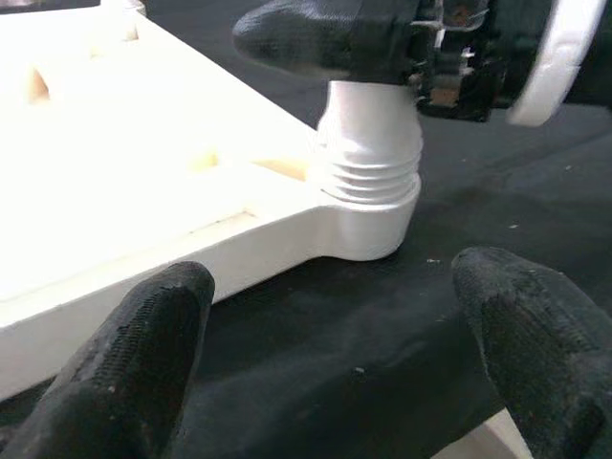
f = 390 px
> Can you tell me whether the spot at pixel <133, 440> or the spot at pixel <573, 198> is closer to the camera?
spot at pixel <133, 440>
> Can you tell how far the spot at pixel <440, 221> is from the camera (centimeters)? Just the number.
23.9
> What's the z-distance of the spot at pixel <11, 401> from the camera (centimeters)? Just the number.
14.8
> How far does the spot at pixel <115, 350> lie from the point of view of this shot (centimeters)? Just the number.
6.3
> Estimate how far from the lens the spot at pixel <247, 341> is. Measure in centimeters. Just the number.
17.4
